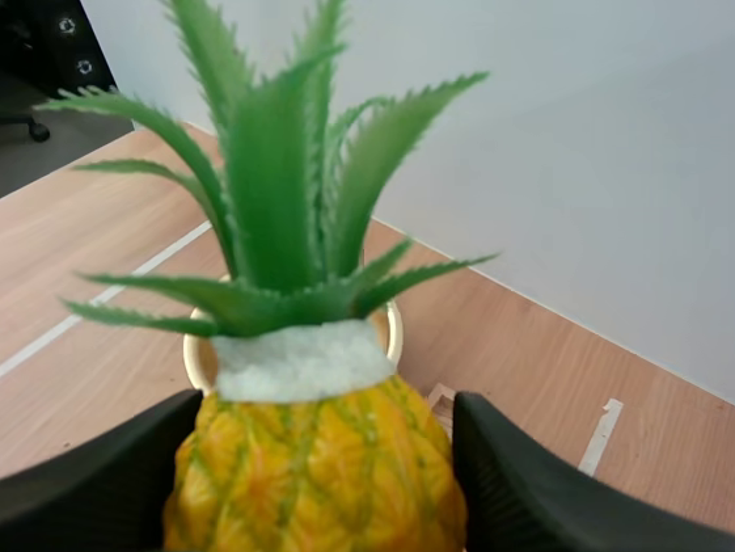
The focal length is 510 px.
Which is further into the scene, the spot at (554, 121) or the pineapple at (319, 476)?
The spot at (554, 121)
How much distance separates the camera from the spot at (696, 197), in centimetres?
About 34.0 cm
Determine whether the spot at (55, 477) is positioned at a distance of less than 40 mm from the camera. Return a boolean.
False
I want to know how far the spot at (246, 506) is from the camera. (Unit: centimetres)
About 7.9 cm
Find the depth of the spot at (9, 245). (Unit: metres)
About 0.542 m
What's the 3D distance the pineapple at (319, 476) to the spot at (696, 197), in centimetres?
About 36.2 cm
